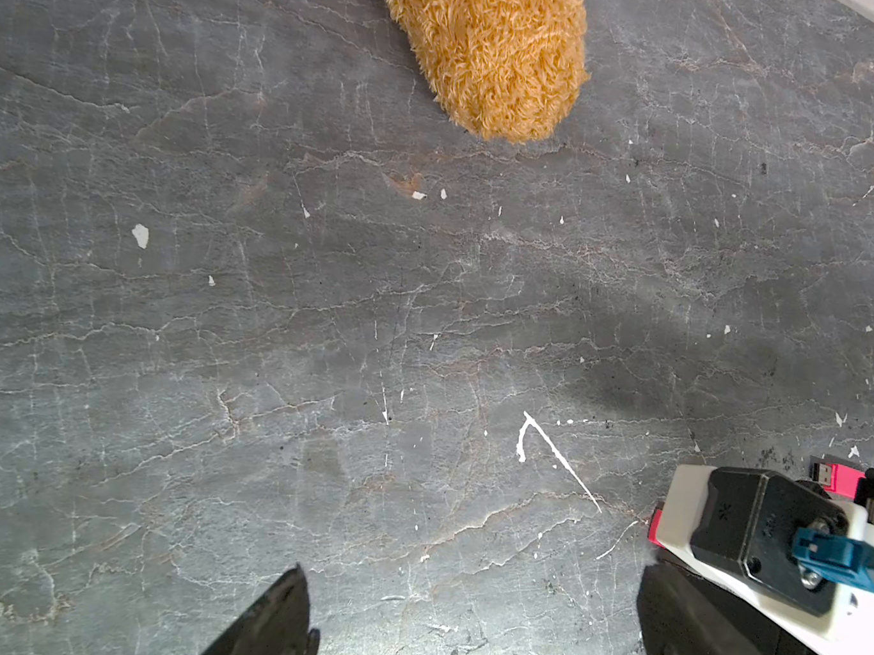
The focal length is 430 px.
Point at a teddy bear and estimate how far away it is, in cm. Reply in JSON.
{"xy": [491, 60], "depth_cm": 17.8}
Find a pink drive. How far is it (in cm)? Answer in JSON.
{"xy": [841, 478], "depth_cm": 28.8}
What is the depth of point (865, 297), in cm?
32.9
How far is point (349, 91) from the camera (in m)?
0.226
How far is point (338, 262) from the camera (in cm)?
21.6
